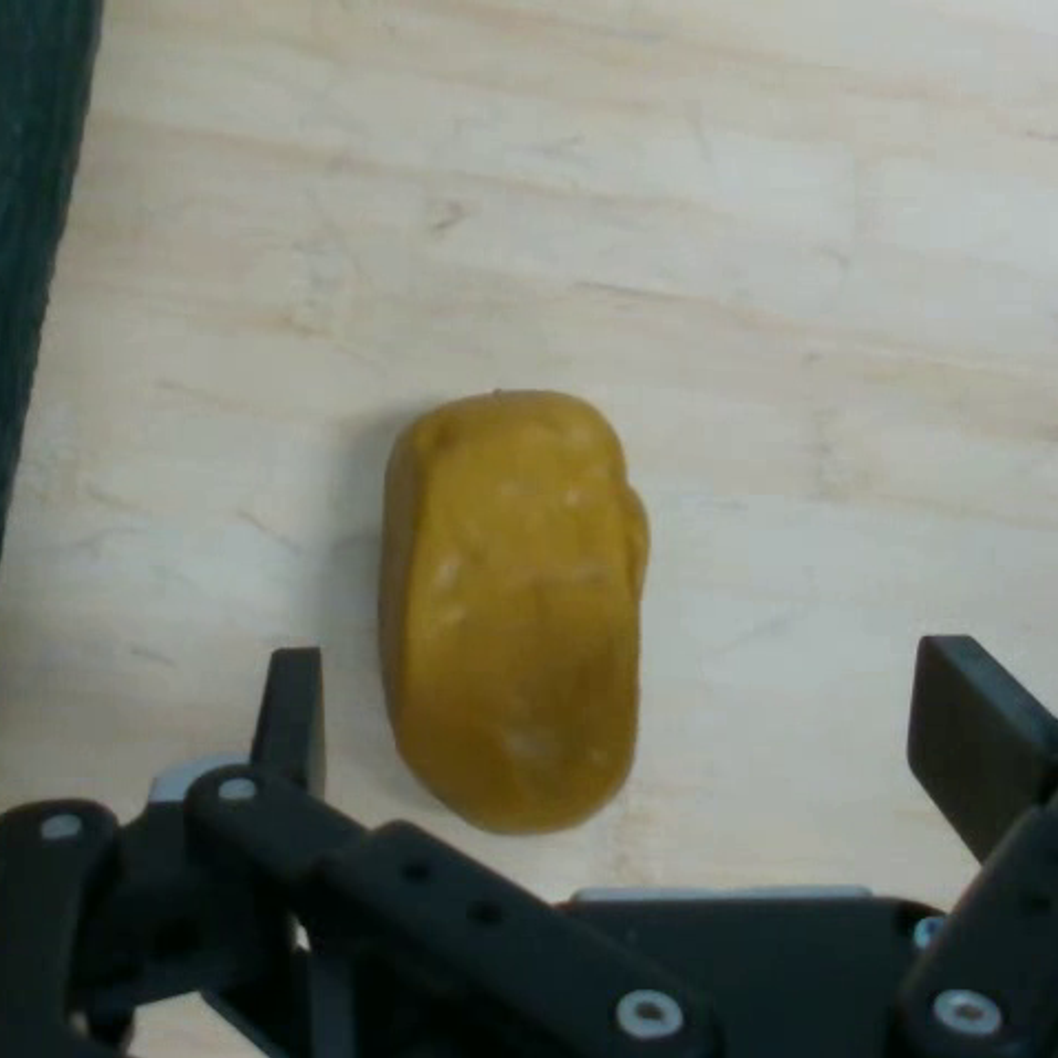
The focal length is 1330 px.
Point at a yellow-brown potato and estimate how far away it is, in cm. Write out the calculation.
Position in the image: (515, 546)
Endpoints: (502, 831), (522, 392)
Size in the image = √((522 − 502)² + (831 − 392)²) = 439 px
Real size ≈ 9.1 cm
Distance from the camera = focal length × real size / size in the image = 1330 × 9.1 / 439 = 27.6 cm
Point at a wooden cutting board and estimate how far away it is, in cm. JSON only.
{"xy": [785, 230], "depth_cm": 34.8}
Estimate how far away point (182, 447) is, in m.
0.306
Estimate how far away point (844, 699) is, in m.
0.321
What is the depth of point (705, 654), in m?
0.318
